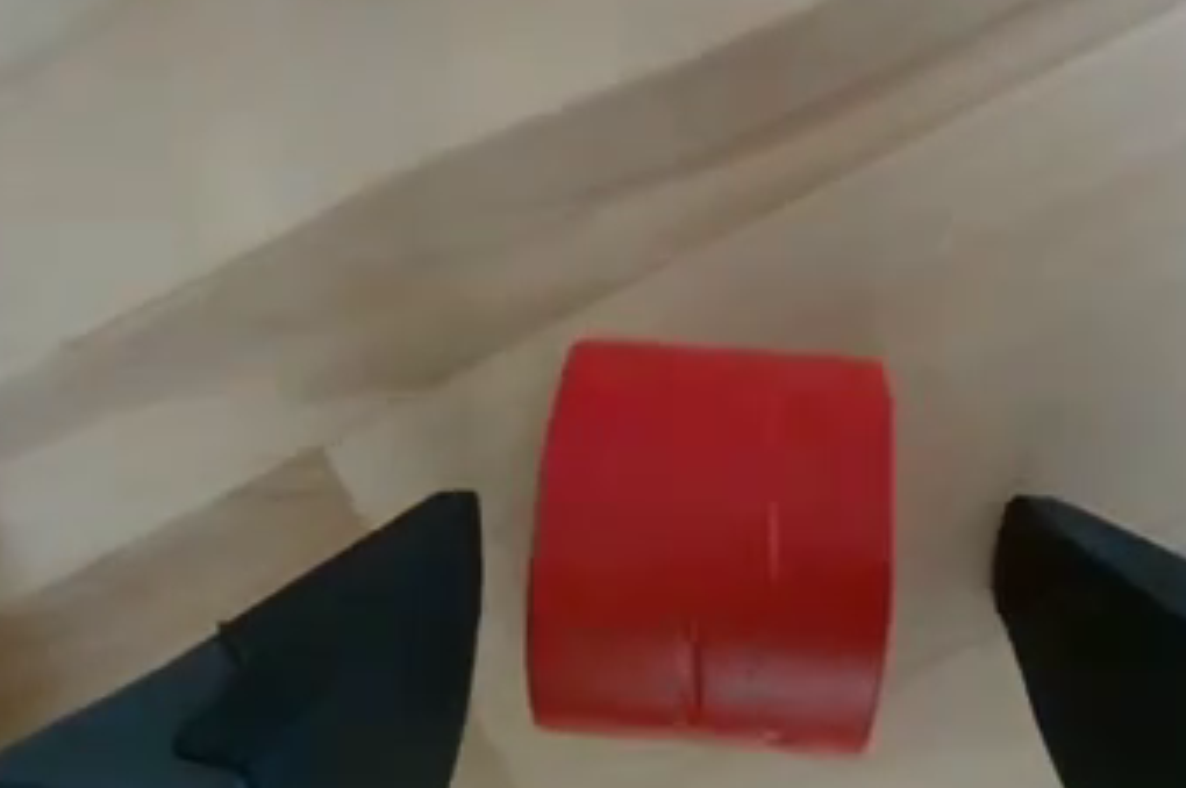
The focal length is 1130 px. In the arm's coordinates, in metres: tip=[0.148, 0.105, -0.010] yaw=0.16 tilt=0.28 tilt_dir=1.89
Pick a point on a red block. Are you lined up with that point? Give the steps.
Red block: pixel (716, 542)
Where the gripper would land: (732, 555)
Offset right in the image ≈ -0.001 m
Offset up in the image ≈ 0.004 m
Image right, in the arm's axes = (cos(yaw), sin(yaw)) = (cos(0.16), sin(0.16)) = (0.987, 0.159)
Image up, in the arm's axes = (-sin(yaw), cos(yaw)) = (-0.159, 0.987)
Move = offset right · image right + offset up · image up = -0.001 · (0.987, 0.159) + 0.004 · (-0.159, 0.987) = (-0.002, 0.004) m
Goal = tip + move = (0.148, 0.105) + (-0.002, 0.004) = (0.146, 0.109) m
Distance to move = √((-0.002)² + 0.004²) = 0.004 m
Lined up (within 0.02 m)? 0.004 < 0.02, so yes
